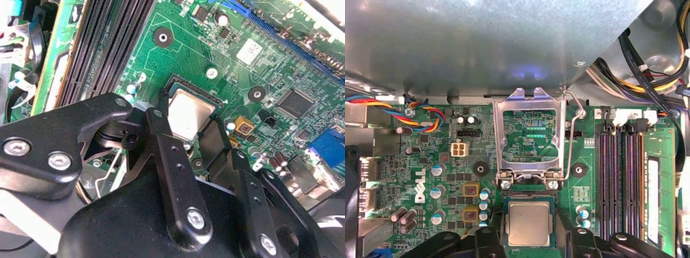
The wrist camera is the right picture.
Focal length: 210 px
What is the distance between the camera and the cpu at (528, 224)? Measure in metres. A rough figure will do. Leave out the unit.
0.15

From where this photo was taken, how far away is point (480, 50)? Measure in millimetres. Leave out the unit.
84

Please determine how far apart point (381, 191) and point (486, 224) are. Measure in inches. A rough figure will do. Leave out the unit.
3

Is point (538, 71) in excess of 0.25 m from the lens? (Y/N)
N

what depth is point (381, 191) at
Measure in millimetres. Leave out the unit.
162

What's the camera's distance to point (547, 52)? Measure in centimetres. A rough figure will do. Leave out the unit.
9

